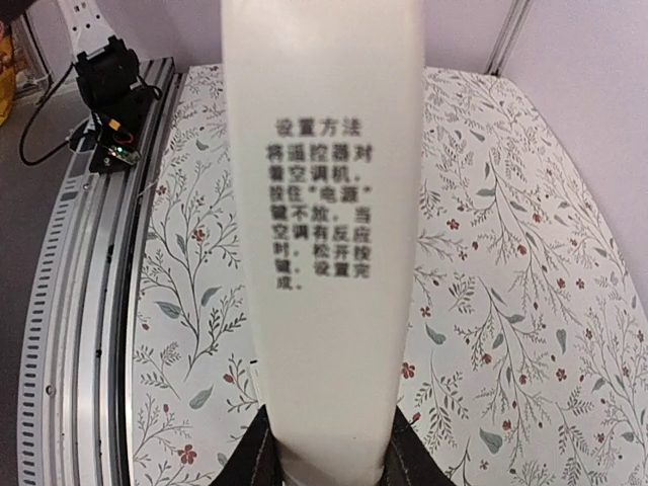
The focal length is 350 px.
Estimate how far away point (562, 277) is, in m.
0.393
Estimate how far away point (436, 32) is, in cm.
62.8
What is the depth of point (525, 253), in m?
0.409
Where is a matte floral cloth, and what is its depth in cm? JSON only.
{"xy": [524, 385], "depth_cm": 31.6}
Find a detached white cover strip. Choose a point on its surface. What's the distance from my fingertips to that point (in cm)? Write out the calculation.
Where the fingertips would meet: at (329, 417), depth ~ 9.3 cm
Detached white cover strip: at (322, 75), depth ~ 4.3 cm
Ahead = object depth - fingertip depth = 4.3 - 9.3 = -5.0 cm
Right of the fingertips ~ -0.2 cm
Down from the fingertips ~ -7.5 cm
Straight-line distance = sqrt(ahead**2 + right**2 + down**2) = sqrt((-5.0)**2 + (-0.2)**2 + (-7.5)**2) = 9.0 cm
